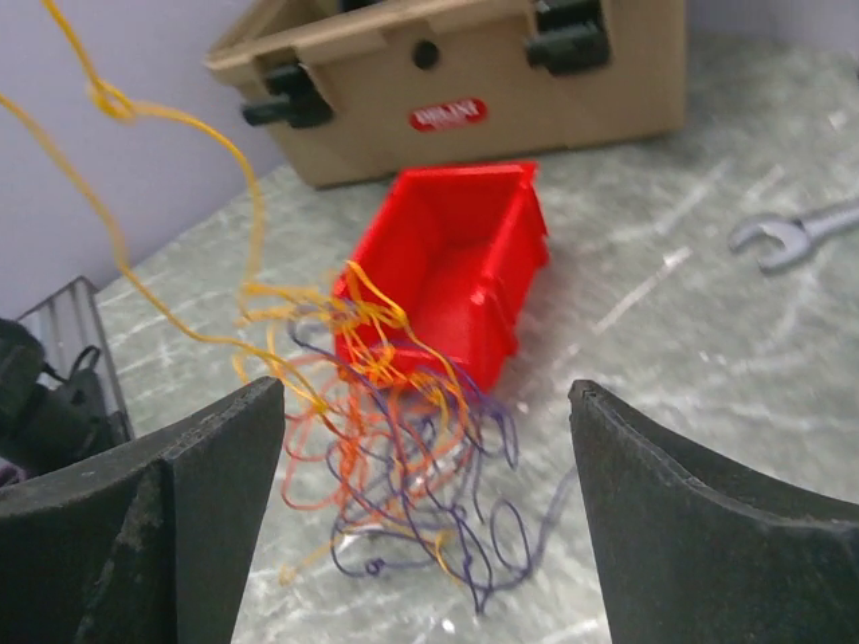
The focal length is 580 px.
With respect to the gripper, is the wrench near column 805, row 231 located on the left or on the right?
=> right
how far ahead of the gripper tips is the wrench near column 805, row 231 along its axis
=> approximately 22.8 cm
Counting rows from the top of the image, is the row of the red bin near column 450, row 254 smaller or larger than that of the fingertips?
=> smaller
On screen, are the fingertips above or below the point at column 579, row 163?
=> below
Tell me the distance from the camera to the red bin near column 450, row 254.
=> approximately 52.0 cm
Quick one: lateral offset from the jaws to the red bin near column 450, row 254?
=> 0.8 cm right
